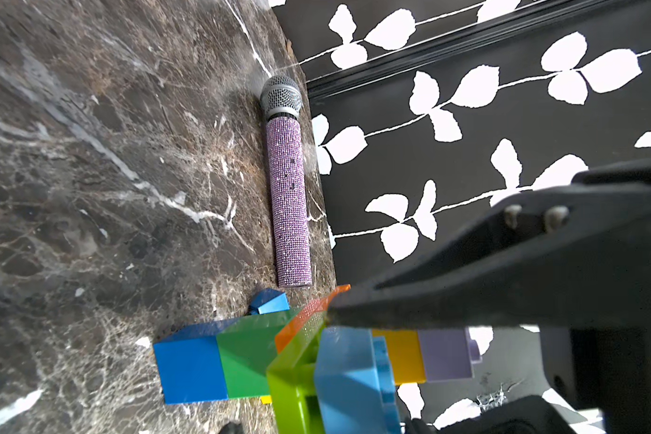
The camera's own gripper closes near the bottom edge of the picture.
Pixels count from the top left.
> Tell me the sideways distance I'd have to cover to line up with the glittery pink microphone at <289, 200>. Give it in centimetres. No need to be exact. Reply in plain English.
Seen from the wrist camera, the glittery pink microphone at <289, 200> is offset from the fingertips by 3 cm left.
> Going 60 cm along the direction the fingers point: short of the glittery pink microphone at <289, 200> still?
No.
